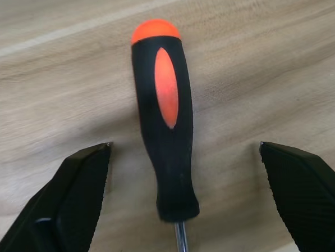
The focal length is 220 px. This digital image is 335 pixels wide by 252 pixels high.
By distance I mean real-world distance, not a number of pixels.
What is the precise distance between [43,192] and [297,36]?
133mm

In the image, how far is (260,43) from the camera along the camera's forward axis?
4.47 inches

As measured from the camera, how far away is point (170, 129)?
0.094m

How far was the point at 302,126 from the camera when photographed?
11.2cm

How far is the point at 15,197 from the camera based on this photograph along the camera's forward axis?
103 mm

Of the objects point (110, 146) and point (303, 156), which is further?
point (110, 146)

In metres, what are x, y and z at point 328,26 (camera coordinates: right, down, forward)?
(0.086, -0.053, 0.117)

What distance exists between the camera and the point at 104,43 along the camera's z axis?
0.110m

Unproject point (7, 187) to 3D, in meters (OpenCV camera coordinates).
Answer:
(-0.076, 0.029, 0.103)

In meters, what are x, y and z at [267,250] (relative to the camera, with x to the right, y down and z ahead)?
(0.050, 0.062, 0.108)

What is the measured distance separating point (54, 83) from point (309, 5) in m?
0.138

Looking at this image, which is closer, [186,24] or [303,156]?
[303,156]

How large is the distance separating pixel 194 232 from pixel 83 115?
0.257 feet

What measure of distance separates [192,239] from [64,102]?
0.298ft

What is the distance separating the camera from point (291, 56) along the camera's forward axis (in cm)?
11.4

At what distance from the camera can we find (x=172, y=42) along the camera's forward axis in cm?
9.6

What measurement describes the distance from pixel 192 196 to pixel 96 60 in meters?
0.079

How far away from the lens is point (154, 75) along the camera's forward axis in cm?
9.3

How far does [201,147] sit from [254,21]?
70 millimetres

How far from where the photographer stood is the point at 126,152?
10.7cm
